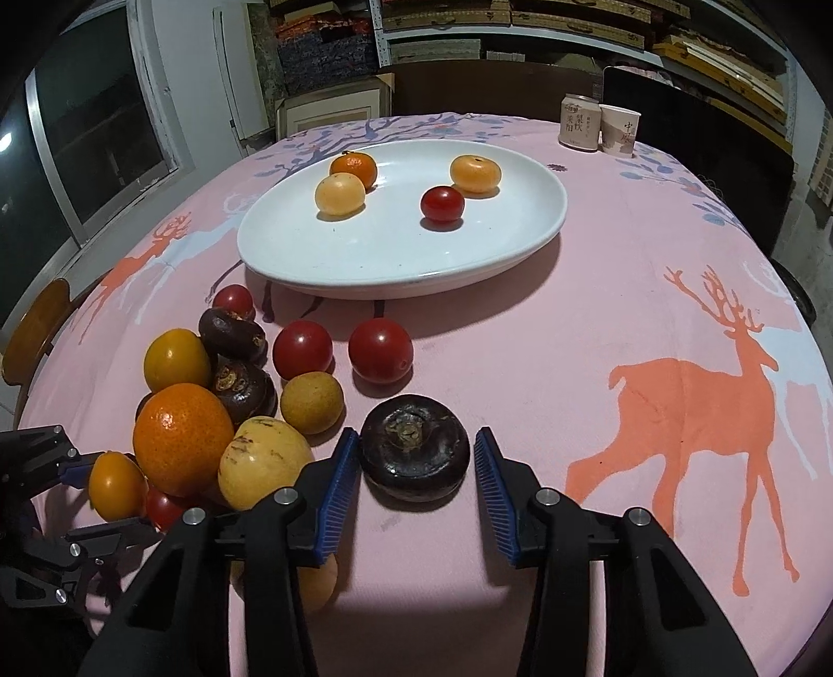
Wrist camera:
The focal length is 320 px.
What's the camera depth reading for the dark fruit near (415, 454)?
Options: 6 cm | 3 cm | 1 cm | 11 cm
11 cm

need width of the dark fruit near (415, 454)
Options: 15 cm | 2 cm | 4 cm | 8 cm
4 cm

